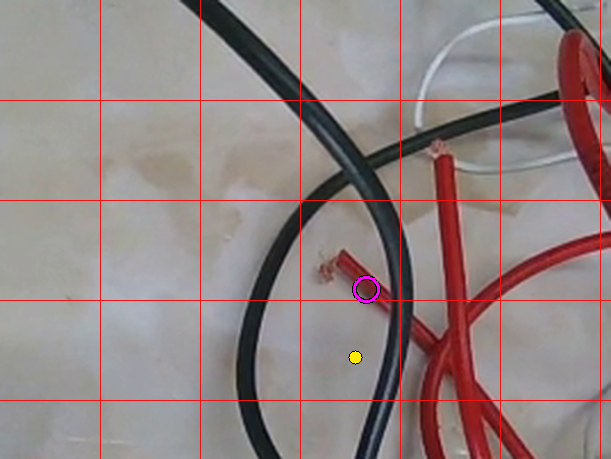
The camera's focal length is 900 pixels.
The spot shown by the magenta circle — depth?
Around 6.6 inches.

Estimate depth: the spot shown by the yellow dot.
Around 6.5 inches.

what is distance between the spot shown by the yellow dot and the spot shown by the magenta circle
Around 0.5 inches.

